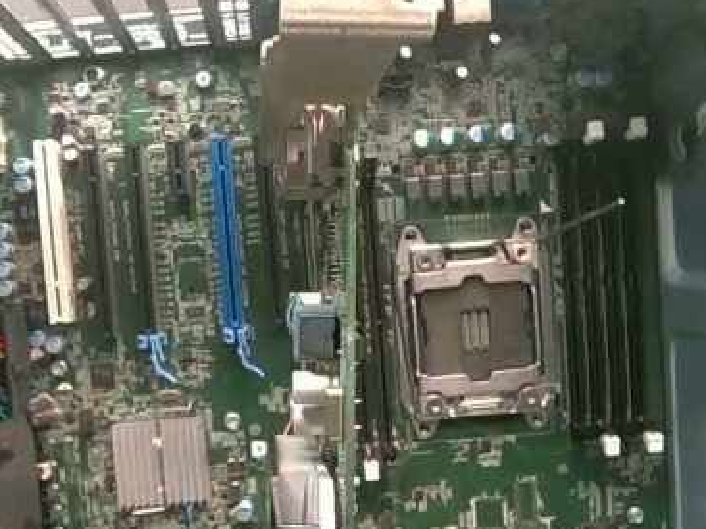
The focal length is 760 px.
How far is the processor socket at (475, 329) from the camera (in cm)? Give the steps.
Real size ≈ 8.4 cm
Edge pixels: (469, 242), (482, 417)
Size in the image = √((482 − 469)² + (417 − 242)²) = 175 px
Distance = focal length × real size / size in the image = 760 × 8.4 / 175 = 36.5 cm
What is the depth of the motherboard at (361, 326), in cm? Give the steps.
Real size ≈ 30.8 cm
Edge pixels: (32, 384), (655, 275)
Size in the image = √((655 − 32)² + (384 − 275)²) = 632 px
Distance = focal length × real size / size in the image = 760 × 30.8 / 632 = 37.0 cm
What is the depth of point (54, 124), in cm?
36.3
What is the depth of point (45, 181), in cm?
35.4
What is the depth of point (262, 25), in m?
0.34
